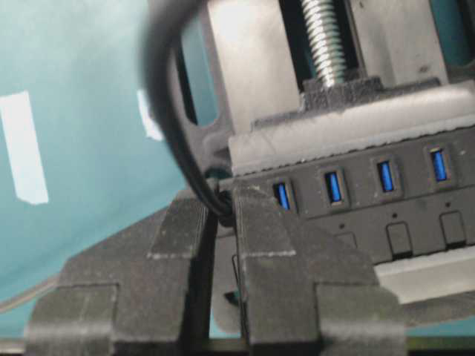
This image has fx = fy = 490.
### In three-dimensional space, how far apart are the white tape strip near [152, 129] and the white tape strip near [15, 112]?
About 79 millimetres.

